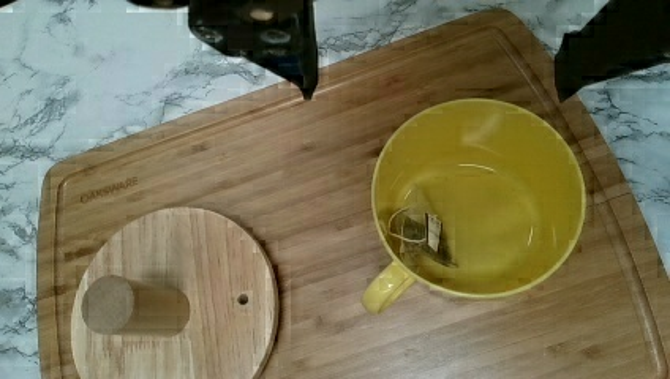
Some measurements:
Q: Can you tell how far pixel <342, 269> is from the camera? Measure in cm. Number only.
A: 33.4
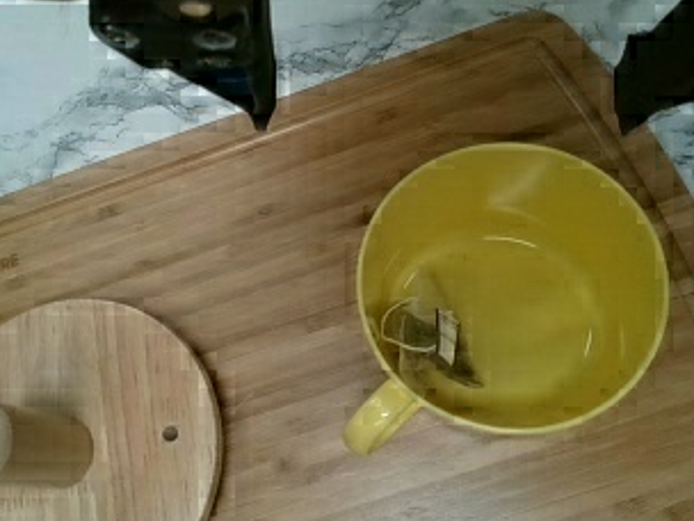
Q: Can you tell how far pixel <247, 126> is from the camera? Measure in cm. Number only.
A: 38.3
